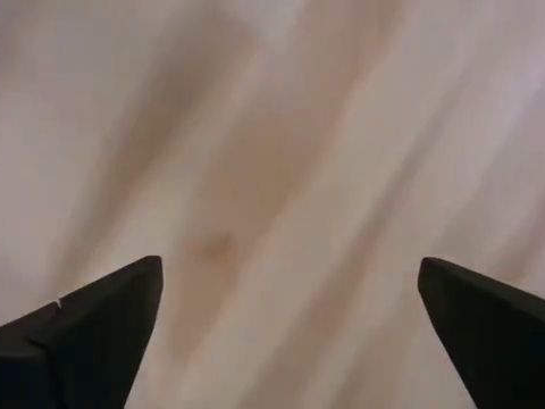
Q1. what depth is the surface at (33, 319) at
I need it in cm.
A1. 6.5

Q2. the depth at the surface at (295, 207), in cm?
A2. 22.9

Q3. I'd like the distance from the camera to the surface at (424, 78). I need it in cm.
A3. 23.0

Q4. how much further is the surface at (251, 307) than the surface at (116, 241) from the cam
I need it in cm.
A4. 3.5

